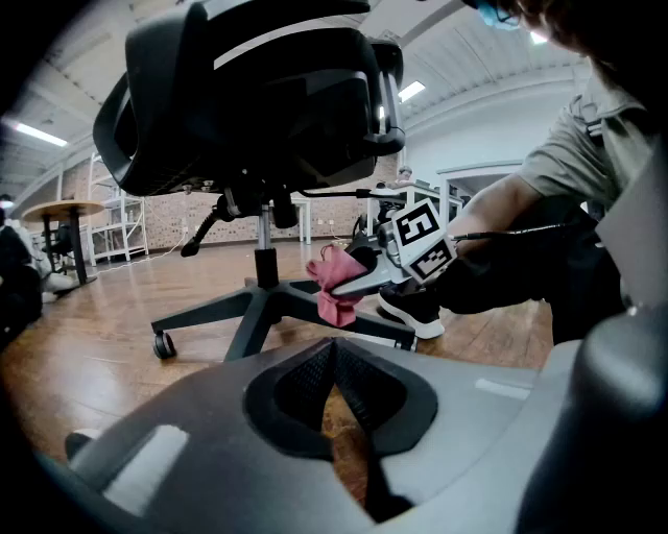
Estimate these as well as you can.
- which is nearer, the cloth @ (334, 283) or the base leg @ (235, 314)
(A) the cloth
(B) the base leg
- A
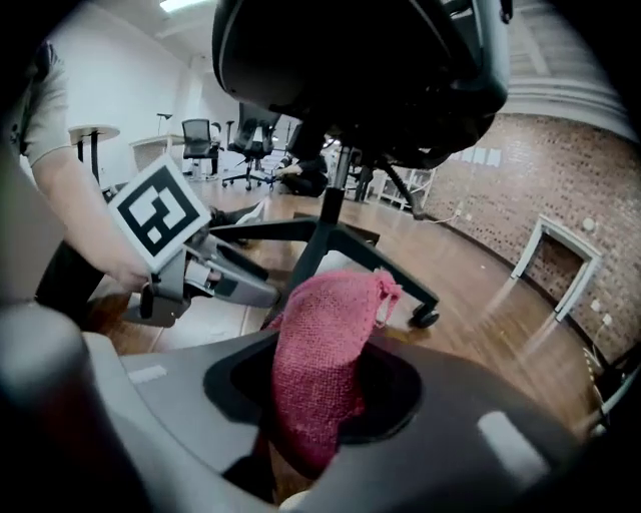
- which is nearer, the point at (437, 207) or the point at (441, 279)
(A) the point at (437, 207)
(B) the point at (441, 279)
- B
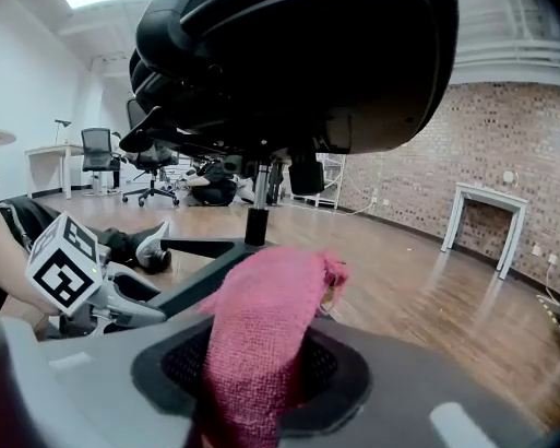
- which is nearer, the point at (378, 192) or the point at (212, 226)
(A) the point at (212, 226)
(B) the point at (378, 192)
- A
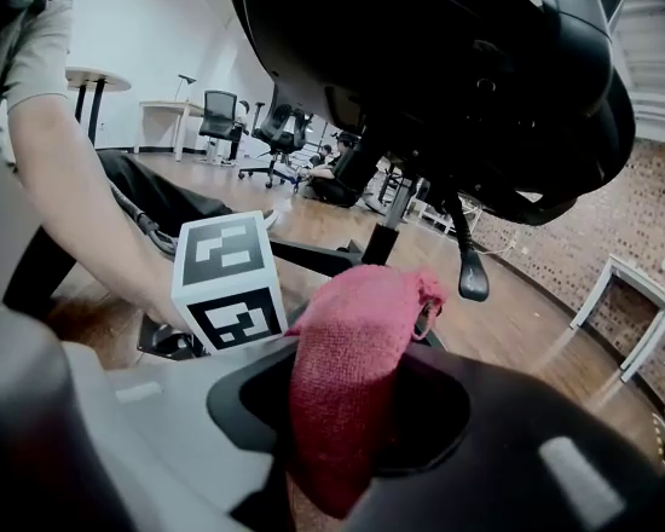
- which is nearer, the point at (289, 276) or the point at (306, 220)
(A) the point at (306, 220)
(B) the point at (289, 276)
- B
